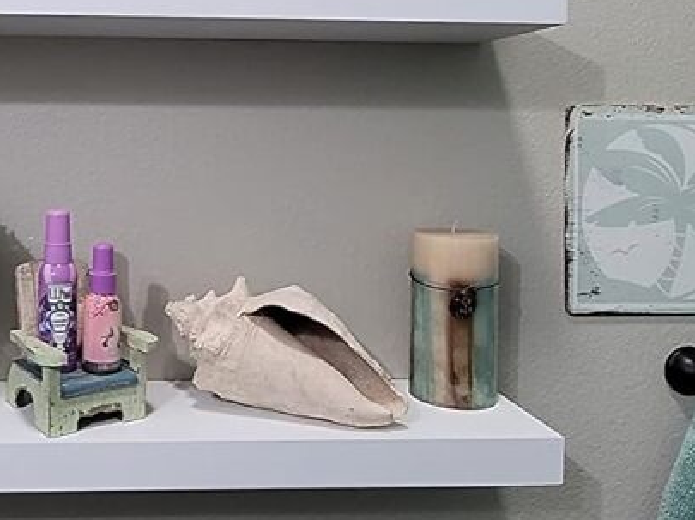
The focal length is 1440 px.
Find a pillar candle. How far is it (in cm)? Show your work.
Position in the image: (453, 318)
Endpoints: (452, 229), (455, 407)
Size in the image = sqrt((455 - 452)**2 + (407 - 229)**2) = 178 px
Actual size ~ 14.9 cm
Distance = focal length * actual size / size in the image = 1440 * 14.9 / 178 = 120.5 cm
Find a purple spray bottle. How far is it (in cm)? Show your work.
Position in the image: (59, 289)
Endpoints: (55, 210), (66, 369)
Size in the image = sqrt((66 - 55)**2 + (369 - 210)**2) = 159 px
Actual size ~ 12.9 cm
Distance = focal length * actual size / size in the image = 1440 * 12.9 / 159 = 116.8 cm
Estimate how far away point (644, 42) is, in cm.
129.4
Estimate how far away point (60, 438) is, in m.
1.126
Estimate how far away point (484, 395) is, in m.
1.203
